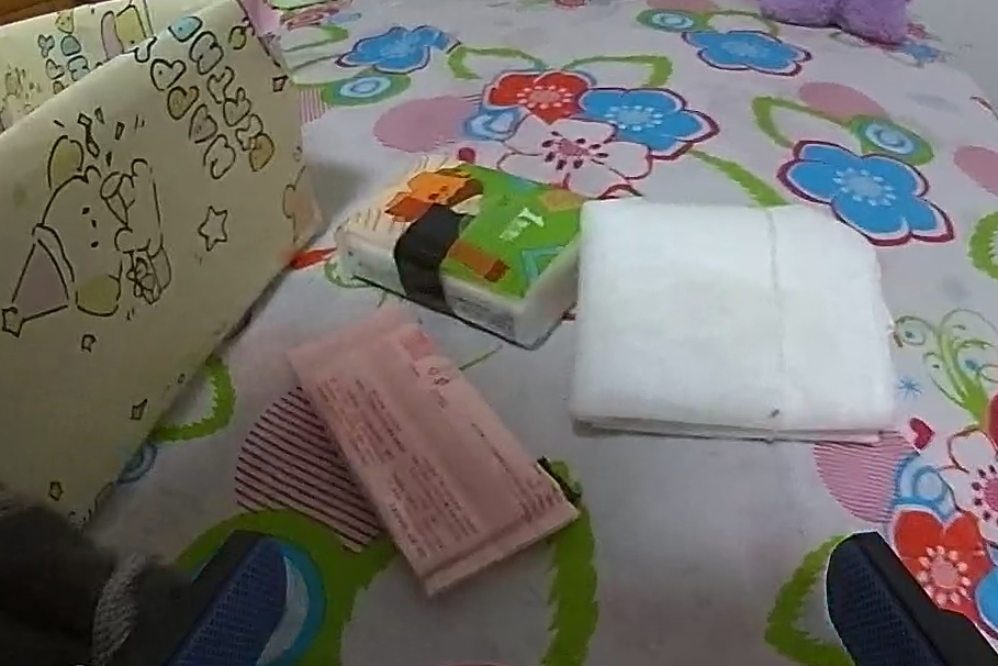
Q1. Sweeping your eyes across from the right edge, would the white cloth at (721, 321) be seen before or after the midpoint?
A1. Before

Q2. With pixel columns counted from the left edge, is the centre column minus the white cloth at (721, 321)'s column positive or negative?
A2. Negative

